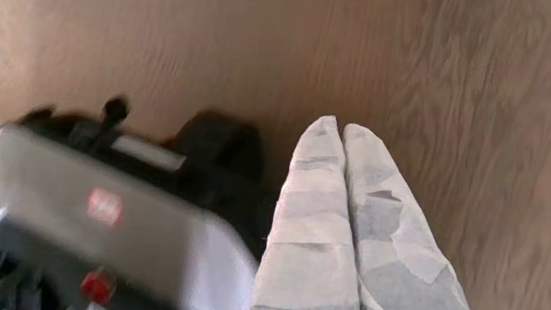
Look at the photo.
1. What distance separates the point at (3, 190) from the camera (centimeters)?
approx. 50.6 cm
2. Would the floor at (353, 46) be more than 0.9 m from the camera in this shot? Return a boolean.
false
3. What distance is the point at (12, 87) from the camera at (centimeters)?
approx. 79.2 cm
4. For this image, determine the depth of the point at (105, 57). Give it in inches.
approx. 27.8 in
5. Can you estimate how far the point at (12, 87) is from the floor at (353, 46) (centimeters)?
approx. 52.3 cm
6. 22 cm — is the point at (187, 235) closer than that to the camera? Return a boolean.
false
